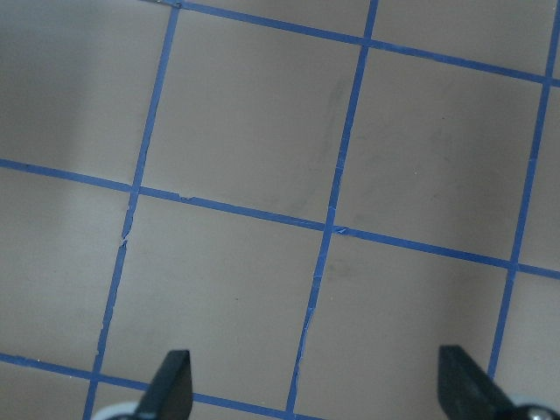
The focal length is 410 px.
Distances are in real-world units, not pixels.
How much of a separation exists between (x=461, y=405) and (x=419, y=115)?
43.7 cm

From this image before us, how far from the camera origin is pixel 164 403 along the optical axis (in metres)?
0.113

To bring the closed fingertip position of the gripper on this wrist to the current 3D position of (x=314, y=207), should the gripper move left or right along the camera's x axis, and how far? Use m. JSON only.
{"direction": "right", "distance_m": 0.029}

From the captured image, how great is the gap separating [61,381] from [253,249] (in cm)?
28.6

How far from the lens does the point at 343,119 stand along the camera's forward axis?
507 mm

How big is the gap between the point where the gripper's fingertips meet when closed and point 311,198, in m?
0.354

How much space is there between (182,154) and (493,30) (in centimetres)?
42.0

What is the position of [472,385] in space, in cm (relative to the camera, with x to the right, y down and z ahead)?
(5.6, 5.1, 11.9)

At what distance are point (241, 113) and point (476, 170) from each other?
0.989 feet

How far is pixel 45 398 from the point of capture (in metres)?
0.499

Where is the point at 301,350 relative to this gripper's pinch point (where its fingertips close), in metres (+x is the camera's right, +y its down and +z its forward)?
(0.013, 0.115, 0.343)

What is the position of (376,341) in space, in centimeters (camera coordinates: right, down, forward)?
(11.9, 16.2, 50.5)

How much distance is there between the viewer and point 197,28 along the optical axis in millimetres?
507

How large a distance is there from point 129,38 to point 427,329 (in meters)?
0.518

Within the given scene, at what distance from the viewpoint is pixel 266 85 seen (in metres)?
0.507

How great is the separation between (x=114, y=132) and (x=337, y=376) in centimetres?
41.0

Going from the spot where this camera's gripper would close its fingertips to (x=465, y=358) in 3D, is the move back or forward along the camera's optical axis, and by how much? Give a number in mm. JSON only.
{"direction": "back", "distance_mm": 27}

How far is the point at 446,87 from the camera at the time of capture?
0.509 metres

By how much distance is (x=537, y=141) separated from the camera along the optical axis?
1.670ft

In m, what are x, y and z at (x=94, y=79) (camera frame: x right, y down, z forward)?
(-0.231, -0.164, 0.504)

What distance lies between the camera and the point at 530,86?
1.671 ft

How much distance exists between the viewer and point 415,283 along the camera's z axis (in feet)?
1.660
